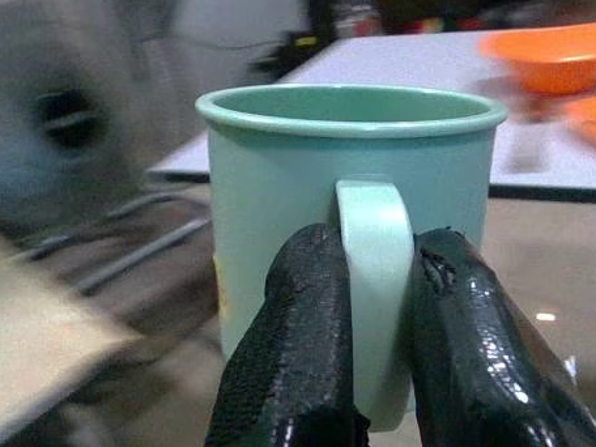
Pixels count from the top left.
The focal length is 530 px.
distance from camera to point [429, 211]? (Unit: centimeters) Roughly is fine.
About 11cm from the camera.
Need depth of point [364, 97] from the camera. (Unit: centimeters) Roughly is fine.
It's roughly 17cm from the lens.
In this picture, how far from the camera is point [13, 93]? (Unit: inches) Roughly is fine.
That's 32in.
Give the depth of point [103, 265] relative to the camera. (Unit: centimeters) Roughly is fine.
I'd estimate 96cm.
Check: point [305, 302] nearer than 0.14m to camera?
yes
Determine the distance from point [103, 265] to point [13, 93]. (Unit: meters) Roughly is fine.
Somewhere around 0.32m.
